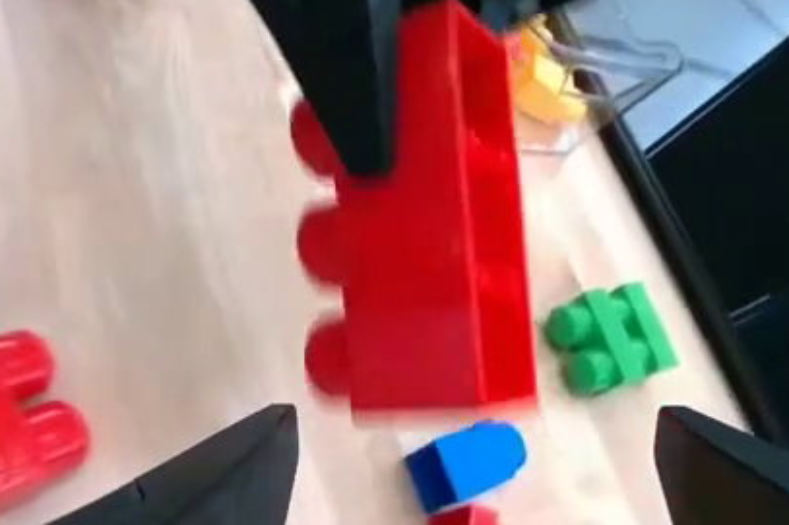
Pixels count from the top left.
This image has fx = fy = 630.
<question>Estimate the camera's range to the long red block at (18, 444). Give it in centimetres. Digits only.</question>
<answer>21.4</answer>
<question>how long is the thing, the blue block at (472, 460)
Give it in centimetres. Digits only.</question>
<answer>6.0</answer>
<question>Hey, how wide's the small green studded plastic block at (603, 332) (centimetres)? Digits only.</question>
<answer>7.1</answer>
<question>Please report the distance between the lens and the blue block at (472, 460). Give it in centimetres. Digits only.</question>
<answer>30.4</answer>
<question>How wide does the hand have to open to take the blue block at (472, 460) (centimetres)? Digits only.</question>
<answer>3.0</answer>
